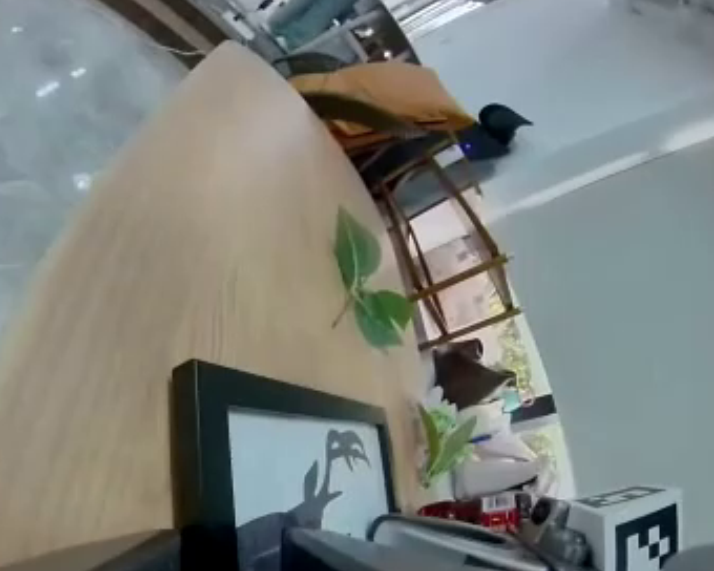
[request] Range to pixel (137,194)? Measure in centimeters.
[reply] About 13.0 cm.
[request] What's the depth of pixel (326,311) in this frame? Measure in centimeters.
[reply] About 26.5 cm.
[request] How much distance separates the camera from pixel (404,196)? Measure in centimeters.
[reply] About 162.3 cm.
